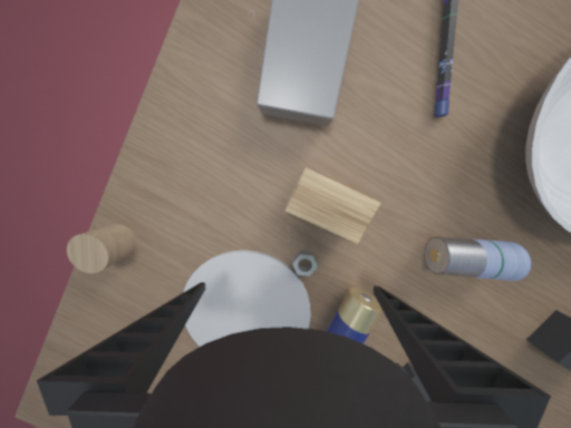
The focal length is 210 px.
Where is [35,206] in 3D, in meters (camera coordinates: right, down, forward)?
(-0.982, -0.028, 0.835)

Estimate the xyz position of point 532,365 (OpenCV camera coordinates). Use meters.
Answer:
(0.205, 0.125, 0.176)

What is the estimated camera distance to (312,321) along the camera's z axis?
0.576 feet

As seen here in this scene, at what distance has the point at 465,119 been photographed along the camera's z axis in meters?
0.140

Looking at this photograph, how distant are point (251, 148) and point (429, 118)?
4.76 inches

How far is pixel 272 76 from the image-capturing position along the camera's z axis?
12.0 cm

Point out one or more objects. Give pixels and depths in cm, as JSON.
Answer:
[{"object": "coaster", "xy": [247, 295], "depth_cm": 16.9}, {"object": "box", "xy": [306, 58], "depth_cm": 11.7}, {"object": "cylinder", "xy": [100, 247], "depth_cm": 14.0}, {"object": "nut", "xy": [303, 269], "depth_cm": 16.2}, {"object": "block", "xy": [331, 205], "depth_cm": 12.8}, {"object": "pencil", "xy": [446, 58], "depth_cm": 12.7}]

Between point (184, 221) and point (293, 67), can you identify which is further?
point (184, 221)

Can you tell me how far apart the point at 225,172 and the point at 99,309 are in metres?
0.162

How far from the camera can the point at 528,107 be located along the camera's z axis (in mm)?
137

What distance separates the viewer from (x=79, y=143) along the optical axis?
2.552 feet

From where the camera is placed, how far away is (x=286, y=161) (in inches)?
5.90

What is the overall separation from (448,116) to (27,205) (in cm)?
131.9

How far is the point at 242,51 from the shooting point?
137 millimetres

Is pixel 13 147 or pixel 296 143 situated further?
pixel 13 147

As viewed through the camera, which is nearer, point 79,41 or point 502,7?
point 502,7

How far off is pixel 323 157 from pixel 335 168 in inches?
0.44

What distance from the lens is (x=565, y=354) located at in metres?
0.149
